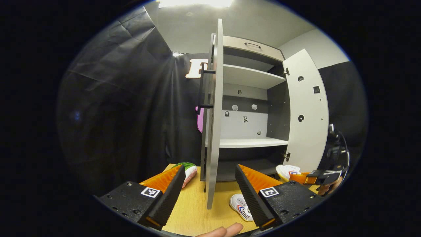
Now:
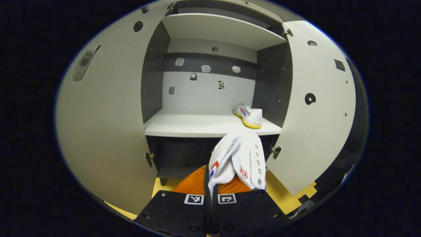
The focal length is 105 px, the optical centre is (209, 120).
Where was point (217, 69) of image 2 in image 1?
[242, 108]
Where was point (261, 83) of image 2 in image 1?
[271, 114]
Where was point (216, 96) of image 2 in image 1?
[242, 128]
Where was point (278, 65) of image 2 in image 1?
[281, 101]
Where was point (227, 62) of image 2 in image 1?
[248, 101]
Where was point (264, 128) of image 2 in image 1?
[278, 141]
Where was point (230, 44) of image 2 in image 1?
[249, 88]
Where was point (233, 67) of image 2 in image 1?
[252, 106]
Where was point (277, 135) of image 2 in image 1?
[286, 146]
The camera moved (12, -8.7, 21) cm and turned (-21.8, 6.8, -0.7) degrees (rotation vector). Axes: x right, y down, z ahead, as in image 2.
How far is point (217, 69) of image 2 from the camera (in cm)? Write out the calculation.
In image 1: (242, 108)
Lens distortion: too large to triangulate
Estimated depth ~ 47.0 cm
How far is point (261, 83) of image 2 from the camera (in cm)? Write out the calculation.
In image 1: (271, 114)
Lens distortion: too large to triangulate
Estimated depth ~ 46.9 cm
